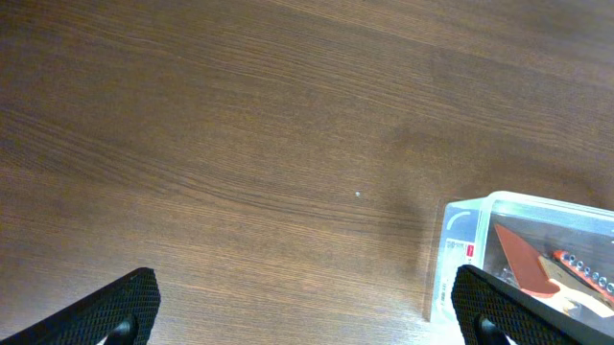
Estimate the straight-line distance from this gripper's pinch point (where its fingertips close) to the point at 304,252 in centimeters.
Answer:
29.7

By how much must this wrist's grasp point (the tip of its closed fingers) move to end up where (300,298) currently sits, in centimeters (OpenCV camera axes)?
(-0.9, 11.9, 28.4)

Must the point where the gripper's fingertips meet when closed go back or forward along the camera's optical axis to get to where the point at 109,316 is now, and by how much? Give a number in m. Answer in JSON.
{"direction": "back", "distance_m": 0.023}

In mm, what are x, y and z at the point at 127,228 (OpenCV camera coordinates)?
(-214, 65, 365)

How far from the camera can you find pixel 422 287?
0.40 meters

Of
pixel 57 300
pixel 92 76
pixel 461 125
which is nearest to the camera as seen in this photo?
pixel 57 300

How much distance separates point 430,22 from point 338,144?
227mm

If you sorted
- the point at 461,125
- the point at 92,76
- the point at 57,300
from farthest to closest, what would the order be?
the point at 461,125 → the point at 92,76 → the point at 57,300

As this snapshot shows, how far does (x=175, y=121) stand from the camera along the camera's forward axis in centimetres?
38.5

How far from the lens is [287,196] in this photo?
0.39 metres

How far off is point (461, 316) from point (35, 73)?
49.7cm

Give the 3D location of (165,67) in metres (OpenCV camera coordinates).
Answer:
(-0.181, -0.134, 0.391)

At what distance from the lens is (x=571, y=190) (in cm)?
43.8

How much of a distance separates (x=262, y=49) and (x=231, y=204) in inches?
8.12

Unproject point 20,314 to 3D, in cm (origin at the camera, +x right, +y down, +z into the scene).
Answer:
(-32.0, 15.7, 34.3)

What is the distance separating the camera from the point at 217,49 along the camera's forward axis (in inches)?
15.82

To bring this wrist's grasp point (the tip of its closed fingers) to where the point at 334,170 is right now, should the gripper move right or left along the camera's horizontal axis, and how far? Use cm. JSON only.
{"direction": "right", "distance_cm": 3.4}

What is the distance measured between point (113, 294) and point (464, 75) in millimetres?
483

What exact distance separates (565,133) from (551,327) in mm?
514

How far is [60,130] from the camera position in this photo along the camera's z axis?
36.9cm

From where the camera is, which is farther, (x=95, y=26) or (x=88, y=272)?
(x=95, y=26)

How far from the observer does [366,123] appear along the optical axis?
1.358ft

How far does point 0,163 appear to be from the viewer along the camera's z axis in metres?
0.36

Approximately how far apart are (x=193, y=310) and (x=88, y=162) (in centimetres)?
21.5

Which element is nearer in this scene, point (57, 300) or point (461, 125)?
point (57, 300)

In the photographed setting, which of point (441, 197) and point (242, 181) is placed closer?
point (242, 181)

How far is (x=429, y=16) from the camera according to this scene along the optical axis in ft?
1.46
